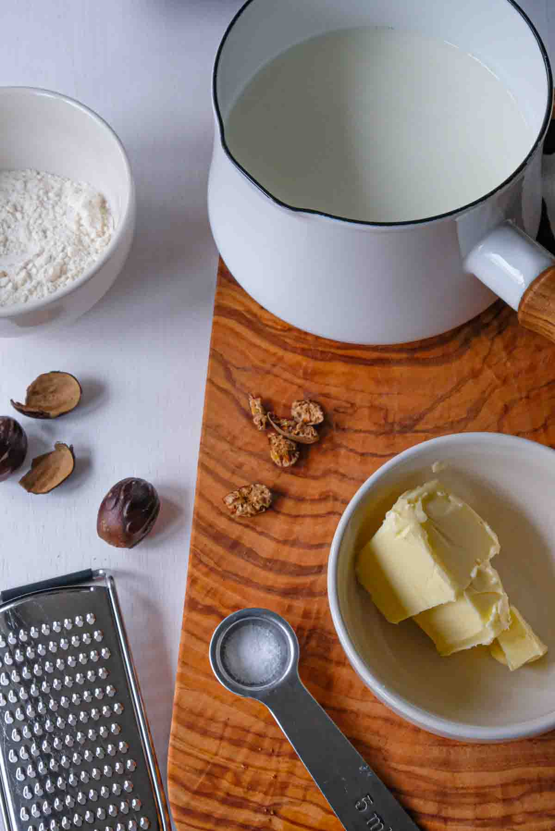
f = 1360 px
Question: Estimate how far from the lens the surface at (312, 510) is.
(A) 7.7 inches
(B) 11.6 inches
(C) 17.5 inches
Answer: C

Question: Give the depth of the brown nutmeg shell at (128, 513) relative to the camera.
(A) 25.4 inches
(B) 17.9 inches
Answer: B

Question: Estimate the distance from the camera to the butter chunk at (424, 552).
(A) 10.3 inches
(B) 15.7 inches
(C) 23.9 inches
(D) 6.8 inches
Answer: B

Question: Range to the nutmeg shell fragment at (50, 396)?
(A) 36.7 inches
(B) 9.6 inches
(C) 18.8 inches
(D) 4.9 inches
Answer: C

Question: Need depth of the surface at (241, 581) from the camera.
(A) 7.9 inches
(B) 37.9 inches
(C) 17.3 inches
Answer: C

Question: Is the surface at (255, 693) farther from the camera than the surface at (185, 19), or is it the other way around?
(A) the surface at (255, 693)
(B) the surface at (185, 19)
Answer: B

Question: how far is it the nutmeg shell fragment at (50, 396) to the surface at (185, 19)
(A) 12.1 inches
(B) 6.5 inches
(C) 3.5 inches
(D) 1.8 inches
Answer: B

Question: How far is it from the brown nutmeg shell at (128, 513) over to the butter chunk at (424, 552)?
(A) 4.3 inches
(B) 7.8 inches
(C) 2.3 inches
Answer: A

